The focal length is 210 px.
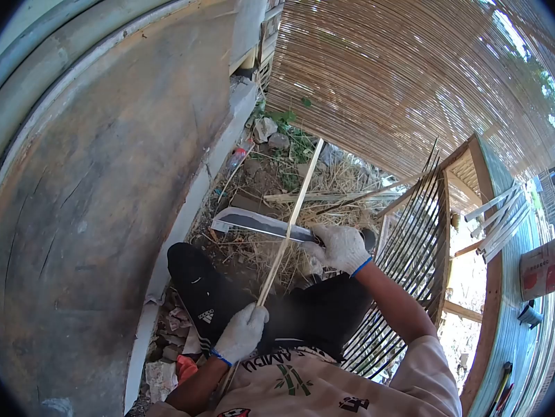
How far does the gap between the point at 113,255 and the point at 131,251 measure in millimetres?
85

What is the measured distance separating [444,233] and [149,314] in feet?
3.74

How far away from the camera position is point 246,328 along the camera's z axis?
34.2 cm

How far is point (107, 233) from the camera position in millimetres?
356

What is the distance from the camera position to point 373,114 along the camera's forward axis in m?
0.99

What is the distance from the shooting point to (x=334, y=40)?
2.446 feet

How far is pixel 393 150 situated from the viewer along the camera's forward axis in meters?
1.14

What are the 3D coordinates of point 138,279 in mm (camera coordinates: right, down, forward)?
(-431, 223, 534)

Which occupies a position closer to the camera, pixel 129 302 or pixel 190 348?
pixel 129 302

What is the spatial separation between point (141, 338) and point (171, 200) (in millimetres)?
540

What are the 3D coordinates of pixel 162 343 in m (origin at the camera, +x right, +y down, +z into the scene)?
(-0.524, 0.612, 0.721)

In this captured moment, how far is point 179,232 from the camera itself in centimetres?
81.0

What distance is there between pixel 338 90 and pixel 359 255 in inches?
35.25

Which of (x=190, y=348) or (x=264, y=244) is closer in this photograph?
(x=190, y=348)

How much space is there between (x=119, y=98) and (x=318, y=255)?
51.8cm

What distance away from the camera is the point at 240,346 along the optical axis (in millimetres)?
321

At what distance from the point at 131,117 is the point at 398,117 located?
114.0 centimetres

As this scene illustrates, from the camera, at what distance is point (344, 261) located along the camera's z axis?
43.5 centimetres

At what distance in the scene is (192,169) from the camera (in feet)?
2.48

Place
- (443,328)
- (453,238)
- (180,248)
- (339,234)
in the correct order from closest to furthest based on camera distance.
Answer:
(339,234) → (180,248) → (443,328) → (453,238)

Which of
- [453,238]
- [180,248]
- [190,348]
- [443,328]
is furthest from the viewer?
[453,238]

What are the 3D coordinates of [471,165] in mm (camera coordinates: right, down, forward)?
(874, -191, 643)
